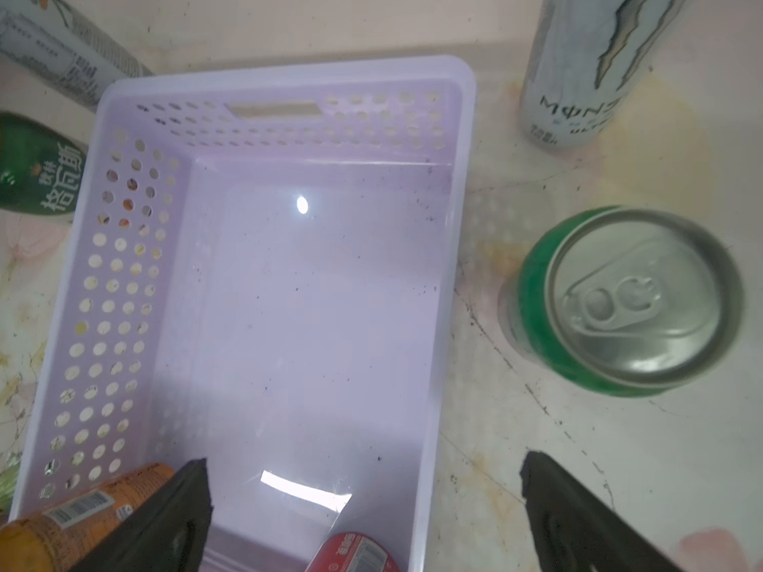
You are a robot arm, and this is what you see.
### How far forward must the end effector still travel before its fingertips draw level with the green can at pixel (629, 304)? Use inches.
approx. 1.3 inches

### Does the green can at pixel (629, 304) sit on the left-hand side of the gripper in this picture? Return a boolean.
false

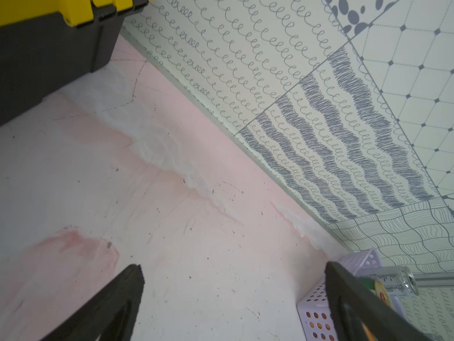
### How far forward must the end effector still travel before its fingertips draw level with the basket at pixel (315, 313)? Use inches.
approx. 5.1 inches

### Does the basket at pixel (315, 313) sit on the left-hand side of the gripper in this picture? Return a boolean.
false

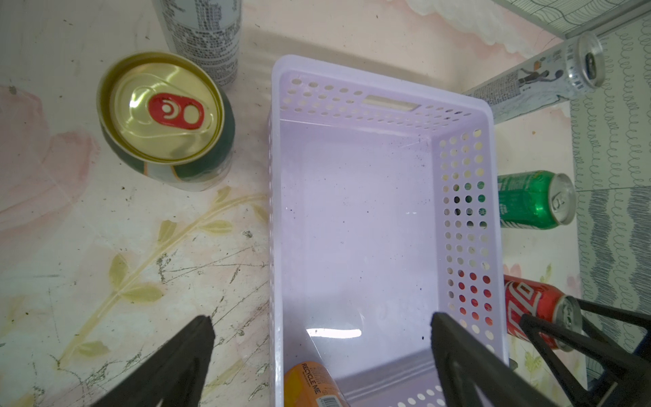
### How far forward must the end effector still travel before its fingertips draw level with the dark green can at pixel (165, 117)? Use inches.
approx. 2.3 inches

### Does the dark green can at pixel (165, 117) sit on the left-hand side of the gripper in this picture? Return a boolean.
true

